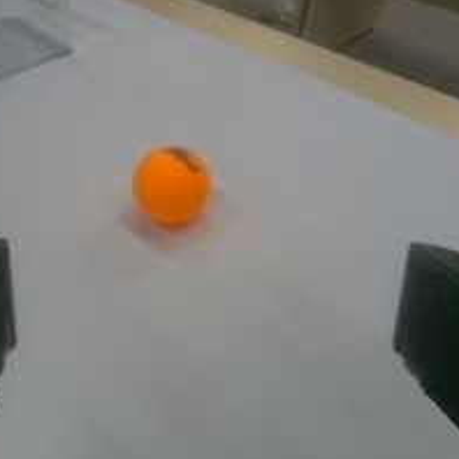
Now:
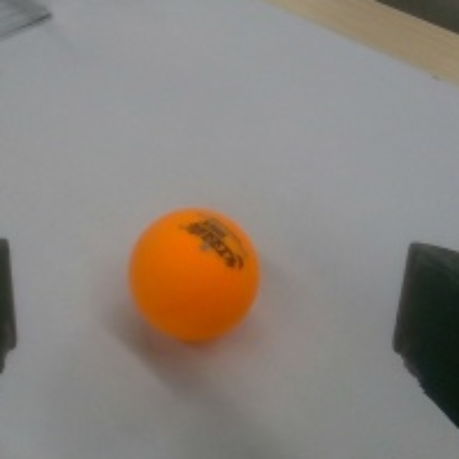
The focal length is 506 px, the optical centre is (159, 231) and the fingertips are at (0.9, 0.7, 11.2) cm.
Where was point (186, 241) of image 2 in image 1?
[165, 159]
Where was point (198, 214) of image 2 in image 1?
[172, 145]
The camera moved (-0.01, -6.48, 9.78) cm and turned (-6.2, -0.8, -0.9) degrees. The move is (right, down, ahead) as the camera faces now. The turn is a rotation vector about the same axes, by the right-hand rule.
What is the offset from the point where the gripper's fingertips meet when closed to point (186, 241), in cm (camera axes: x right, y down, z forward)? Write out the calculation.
In image 1: (165, 159)
Lens distortion: small
Without the rotation = (165, 159) rotated by (6.2, 0.8, 0.9) degrees = (174, 102)
Disparity in y = 102 - 241 = -139 px
Pixels from centre = 102 - 231 = -129 px
Depth = (focal length × move down - pixels from centre × move ahead) / disparity = (506 × (-6.48) - (-129) × 9.78) / (-139) = (-3278.88 - (-1261.62)) / (-139) = -2017.26 / (-139) = 14.5 cm
Right of the camera = (x - centre x) × depth / focal length = (186 - 159) × 14.5 / 506 = 0.8 cm
Down from the camera = (y - centre y) × depth / focal length = (241 - 231) × 14.5 / 506 = 0.3 cm
Offset = (right, down, depth) - fingertips = (0.8, 0.3, 14.5) - (0.9, 0.7, 11.2) = (-0.1, -0.4, 3.3) cm
Between the fingers? no
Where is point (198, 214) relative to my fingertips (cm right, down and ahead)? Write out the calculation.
In image 1: (172, 145)
Lens distortion: small
Without the rotation = (172, 145) rotated by (6.2, 0.8, 0.9) degrees = (181, 88)
Disparity in y = 88 - 214 = -126 px
Pixels from centre = 88 - 231 = -143 px
Depth = (focal length × move down - pixels from centre × move ahead) / disparity = (506 × (-6.48) - (-143) × 9.78) / (-126) = (-3278.88 - (-1398.54)) / (-126) = -1880.34 / (-126) = 14.9 cm
Right of the camera = (x - centre x) × depth / focal length = (198 - 159) × 14.9 / 506 = 1.1 cm
Down from the camera = (y - centre y) × depth / focal length = (214 - 231) × 14.9 / 506 = -0.5 cm
Offset = (right, down, depth) - fingertips = (1.1, -0.5, 14.9) - (0.9, 0.7, 11.2) = (0.2, -1.2, 3.7) cm
Between the fingers? no
